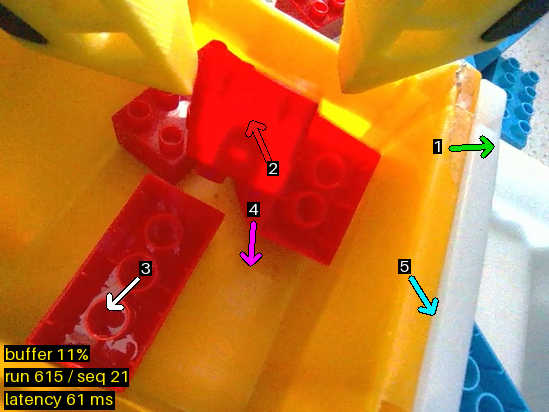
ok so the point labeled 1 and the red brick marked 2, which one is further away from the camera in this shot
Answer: The red brick marked 2
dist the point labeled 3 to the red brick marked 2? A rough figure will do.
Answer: About 75 mm
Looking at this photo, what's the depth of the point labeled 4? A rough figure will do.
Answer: About 142 mm
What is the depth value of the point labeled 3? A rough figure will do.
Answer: About 102 mm
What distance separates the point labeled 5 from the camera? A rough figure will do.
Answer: About 73 mm
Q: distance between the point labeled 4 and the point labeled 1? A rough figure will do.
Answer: About 96 mm
